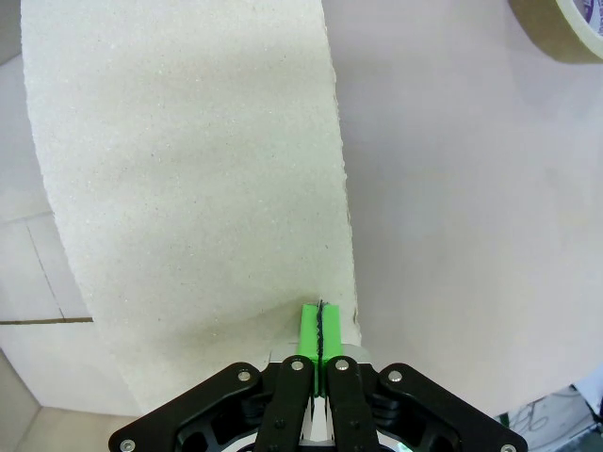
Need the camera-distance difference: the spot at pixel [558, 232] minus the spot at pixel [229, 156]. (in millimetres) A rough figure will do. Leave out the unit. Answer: 114
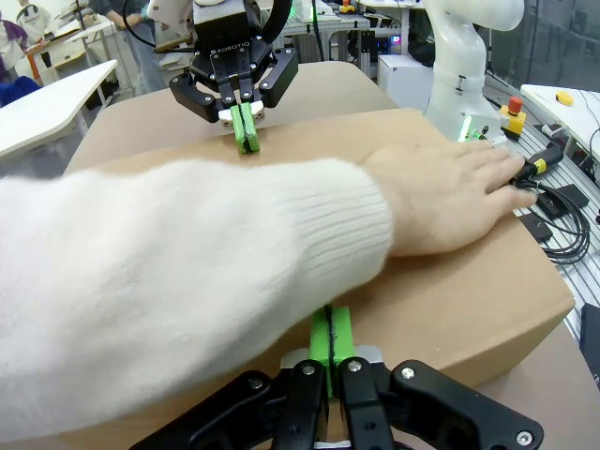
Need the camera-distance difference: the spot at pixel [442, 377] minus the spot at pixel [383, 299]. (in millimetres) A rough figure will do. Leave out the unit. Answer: -82
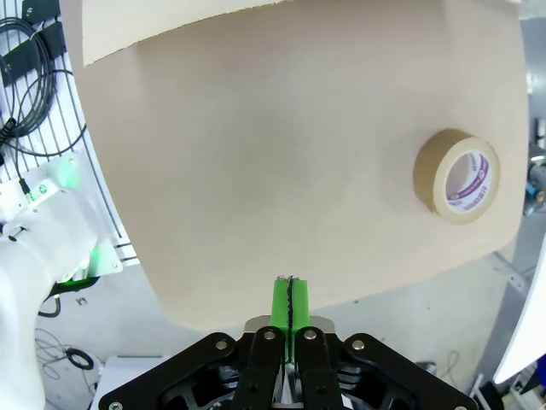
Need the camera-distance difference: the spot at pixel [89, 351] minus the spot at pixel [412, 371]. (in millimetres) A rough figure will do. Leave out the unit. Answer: 1537
